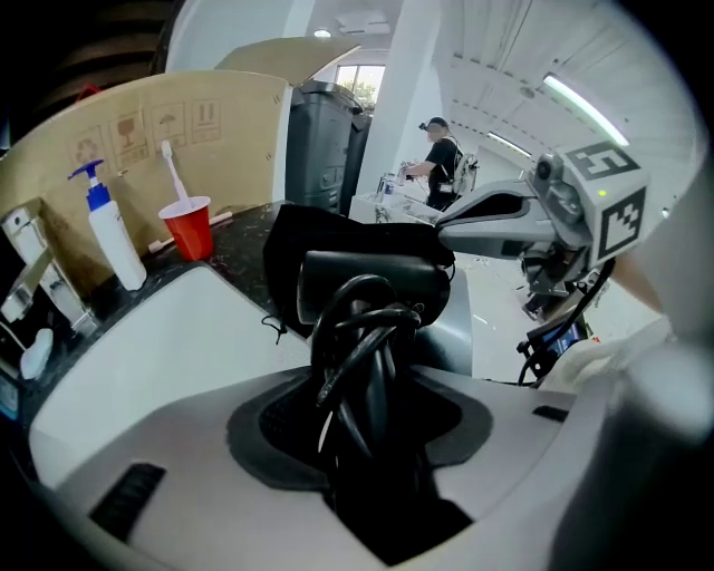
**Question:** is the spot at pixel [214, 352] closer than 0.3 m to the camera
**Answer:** Yes

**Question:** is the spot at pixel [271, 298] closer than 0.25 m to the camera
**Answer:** Yes

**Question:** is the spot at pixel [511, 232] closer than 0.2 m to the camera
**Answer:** Yes

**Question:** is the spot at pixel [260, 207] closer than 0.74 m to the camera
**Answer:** Yes

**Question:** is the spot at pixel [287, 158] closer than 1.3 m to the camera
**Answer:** Yes

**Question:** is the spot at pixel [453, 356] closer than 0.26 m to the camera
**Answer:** Yes

